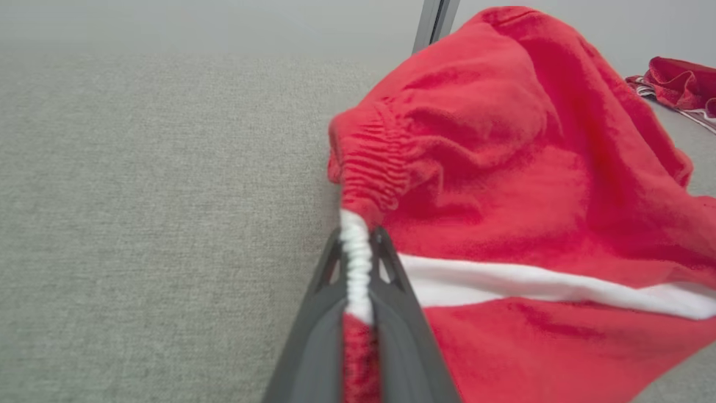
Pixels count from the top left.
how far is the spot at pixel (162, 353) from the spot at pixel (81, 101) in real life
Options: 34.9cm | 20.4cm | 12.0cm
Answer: 20.4cm
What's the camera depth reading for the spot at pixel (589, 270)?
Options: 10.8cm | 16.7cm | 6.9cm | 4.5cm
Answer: 16.7cm
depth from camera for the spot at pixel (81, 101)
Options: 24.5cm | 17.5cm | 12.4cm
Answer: 24.5cm
